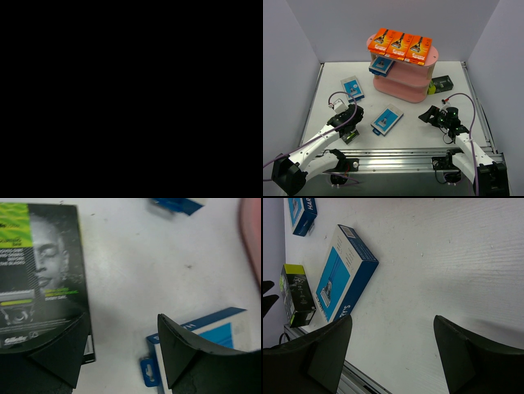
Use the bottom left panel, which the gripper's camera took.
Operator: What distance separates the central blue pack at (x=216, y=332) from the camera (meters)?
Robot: 0.267 meters.
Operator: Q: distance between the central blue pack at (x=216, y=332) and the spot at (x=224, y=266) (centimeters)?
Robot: 12.6 centimeters.
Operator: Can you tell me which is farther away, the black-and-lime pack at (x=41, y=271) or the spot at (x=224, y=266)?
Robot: The spot at (x=224, y=266).
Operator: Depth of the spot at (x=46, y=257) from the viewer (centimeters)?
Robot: 16.4 centimeters.
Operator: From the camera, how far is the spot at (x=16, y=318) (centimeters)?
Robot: 16.2 centimeters.
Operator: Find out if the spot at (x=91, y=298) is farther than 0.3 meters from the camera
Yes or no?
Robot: No.
